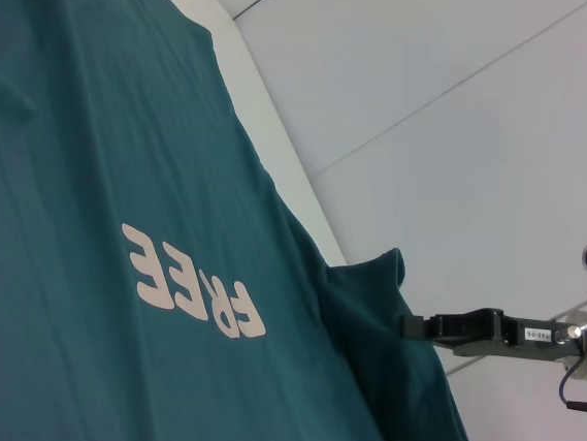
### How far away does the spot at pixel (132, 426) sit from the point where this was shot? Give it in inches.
10.7 inches

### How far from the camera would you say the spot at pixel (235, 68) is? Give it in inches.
38.6 inches

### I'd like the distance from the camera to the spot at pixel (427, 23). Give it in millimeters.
1049 millimeters

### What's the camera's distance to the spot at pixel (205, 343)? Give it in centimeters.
38.5 centimeters

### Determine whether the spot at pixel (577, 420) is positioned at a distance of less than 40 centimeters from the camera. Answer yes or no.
no

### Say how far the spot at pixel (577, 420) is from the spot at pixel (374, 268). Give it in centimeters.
37.8 centimeters

